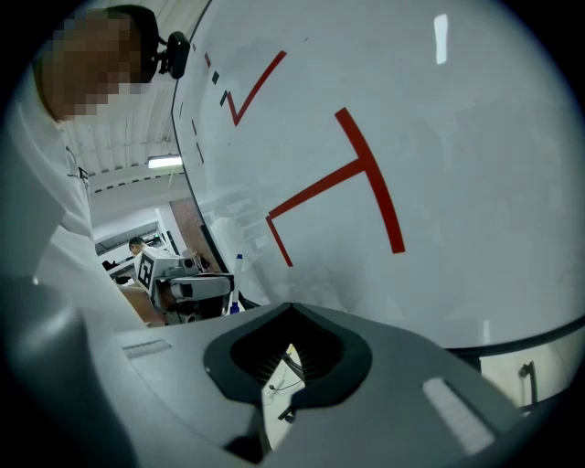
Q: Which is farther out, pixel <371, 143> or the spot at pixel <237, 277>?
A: the spot at pixel <237, 277>
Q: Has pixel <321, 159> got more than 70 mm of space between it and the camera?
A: yes
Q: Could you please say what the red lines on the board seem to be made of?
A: Red adhesive tape.
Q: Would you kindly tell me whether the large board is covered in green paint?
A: No, it's white.
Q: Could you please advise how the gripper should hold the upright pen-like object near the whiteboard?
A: Gently, around its barrel.
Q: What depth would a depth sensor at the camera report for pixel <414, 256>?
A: 90 mm
